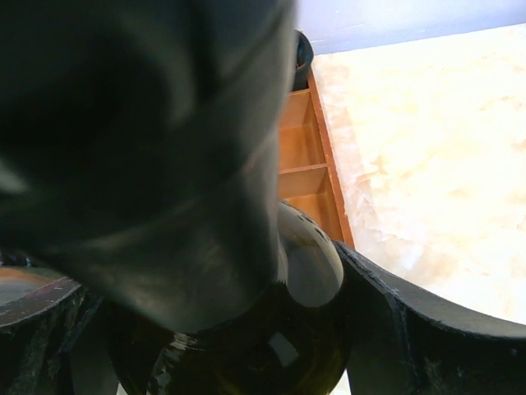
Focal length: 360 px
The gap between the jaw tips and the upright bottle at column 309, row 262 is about 5 centimeters.
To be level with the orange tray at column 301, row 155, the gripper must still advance 18 centimeters.
